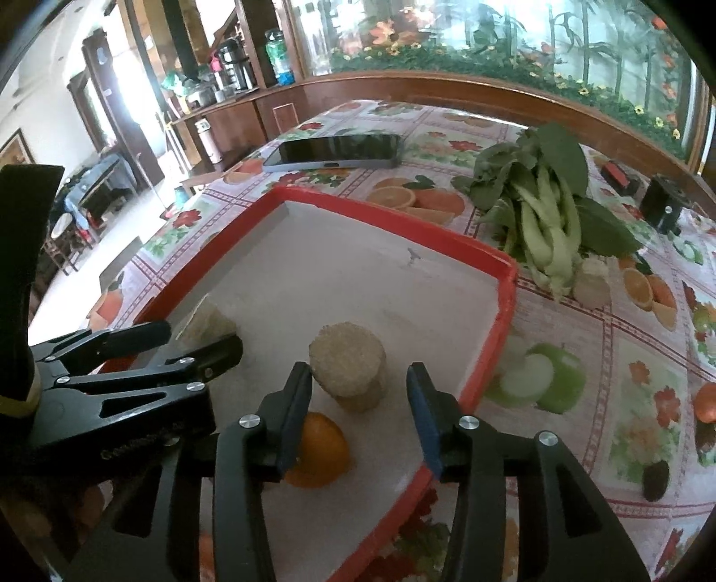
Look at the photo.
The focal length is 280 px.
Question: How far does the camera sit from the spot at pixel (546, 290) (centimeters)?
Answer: 14.8 cm

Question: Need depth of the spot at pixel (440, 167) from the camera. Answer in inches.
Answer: 10.2 in

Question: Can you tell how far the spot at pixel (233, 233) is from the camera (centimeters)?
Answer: 20.5 cm

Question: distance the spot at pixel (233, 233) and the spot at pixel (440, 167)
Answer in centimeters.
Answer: 21.4 cm

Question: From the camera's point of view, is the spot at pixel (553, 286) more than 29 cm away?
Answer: No

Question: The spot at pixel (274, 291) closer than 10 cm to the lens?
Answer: No

